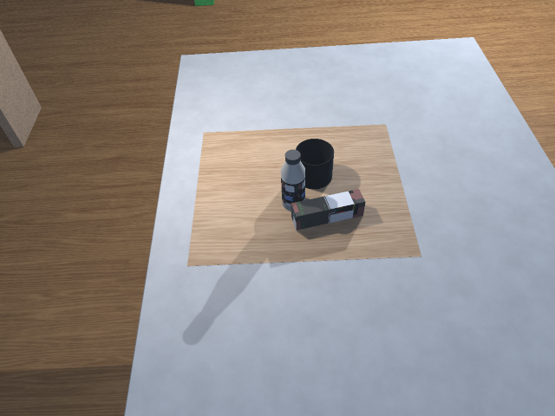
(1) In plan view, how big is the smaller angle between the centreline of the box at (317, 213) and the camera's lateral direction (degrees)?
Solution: 14
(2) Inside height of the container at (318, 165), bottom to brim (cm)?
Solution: 7
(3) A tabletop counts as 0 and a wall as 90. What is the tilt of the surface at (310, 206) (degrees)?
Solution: 0
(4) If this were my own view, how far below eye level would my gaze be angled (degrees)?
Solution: 50
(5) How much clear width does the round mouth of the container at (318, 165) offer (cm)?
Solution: 8
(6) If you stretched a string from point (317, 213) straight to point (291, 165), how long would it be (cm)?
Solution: 11
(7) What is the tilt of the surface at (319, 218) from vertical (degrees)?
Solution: 0
